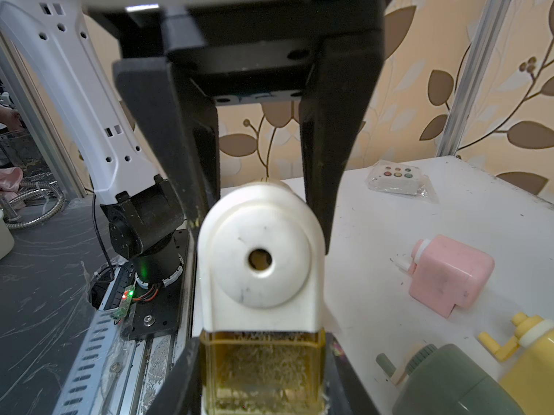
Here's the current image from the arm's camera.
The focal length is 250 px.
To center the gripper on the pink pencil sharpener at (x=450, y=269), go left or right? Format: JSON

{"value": "right"}

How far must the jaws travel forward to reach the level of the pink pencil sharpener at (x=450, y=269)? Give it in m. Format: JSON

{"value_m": 0.167}

